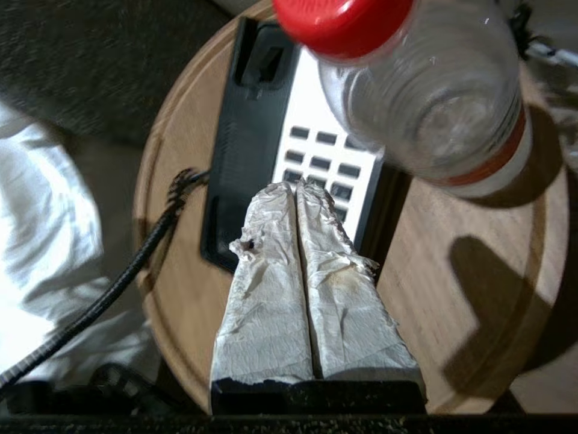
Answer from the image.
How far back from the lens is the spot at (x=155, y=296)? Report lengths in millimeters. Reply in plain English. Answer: Relative to the camera, the spot at (x=155, y=296) sits at a depth of 421 millimeters.
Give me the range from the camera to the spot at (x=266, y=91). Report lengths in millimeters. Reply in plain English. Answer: Seen from the camera, the spot at (x=266, y=91) lies at a depth of 284 millimeters.
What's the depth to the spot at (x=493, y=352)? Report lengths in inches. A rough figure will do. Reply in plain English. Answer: The camera sees the spot at (x=493, y=352) at a depth of 9 inches.
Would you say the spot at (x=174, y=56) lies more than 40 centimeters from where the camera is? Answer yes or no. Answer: Yes
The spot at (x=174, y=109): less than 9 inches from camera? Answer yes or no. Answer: No
